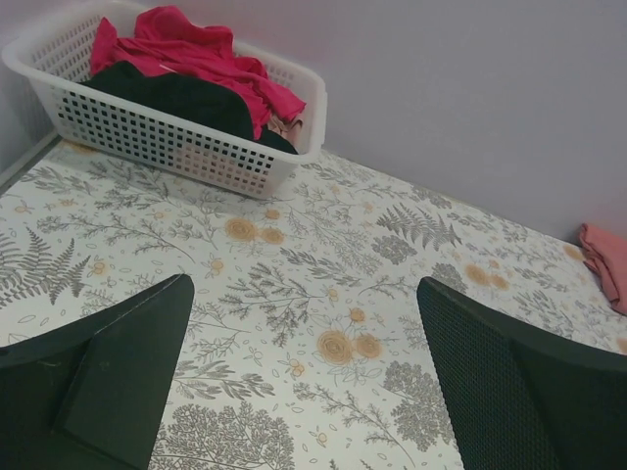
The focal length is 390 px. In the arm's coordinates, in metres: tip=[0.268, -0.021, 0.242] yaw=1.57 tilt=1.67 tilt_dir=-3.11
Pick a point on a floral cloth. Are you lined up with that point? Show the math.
Floral cloth: at (306, 371)
Spot straight below the gripper: (203, 455)
Gap right in the image ~ 0.085 m
Gap up in the image ~ 0.084 m
Image right, in the arm's axes = (cos(yaw), sin(yaw)) = (cos(1.57), sin(1.57)) = (0.001, 1.000)
Image up, in the arm's axes = (-sin(yaw), cos(yaw)) = (-1.000, 0.001)
Move = gap right * image right + gap up * image up = 0.085 * (0.001, 1.000) + 0.084 * (-1.000, 0.001) = (-0.084, 0.085) m
Target = tip + move = (0.268, -0.021) + (-0.084, 0.085) = (0.184, 0.064) m
Length of the move = sqrt((-0.084)**2 + 0.085**2) = 0.120 m
Lined up (within 0.02 m)? 0.120 >= 0.02, so no
